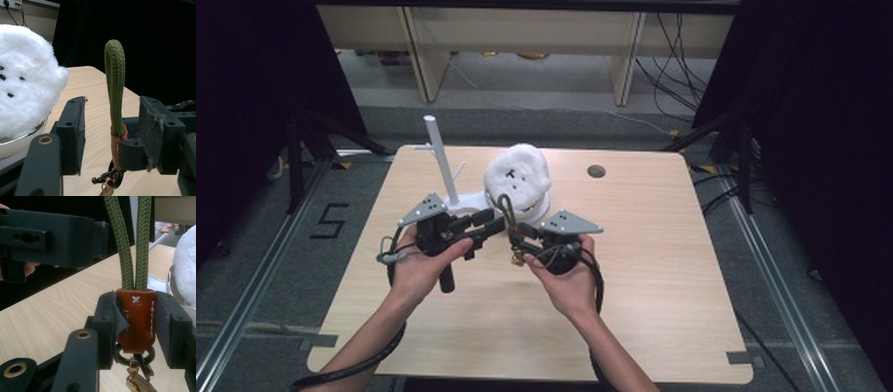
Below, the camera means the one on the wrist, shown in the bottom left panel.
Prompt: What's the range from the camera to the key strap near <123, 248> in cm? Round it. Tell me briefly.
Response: Close to 8 centimeters.

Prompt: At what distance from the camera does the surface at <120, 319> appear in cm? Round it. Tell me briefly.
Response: It's roughly 8 centimeters from the lens.

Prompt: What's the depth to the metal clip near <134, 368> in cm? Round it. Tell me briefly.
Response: 10 centimeters from the camera.

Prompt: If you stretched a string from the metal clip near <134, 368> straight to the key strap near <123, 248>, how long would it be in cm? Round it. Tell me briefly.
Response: Straight line: 6 centimeters.

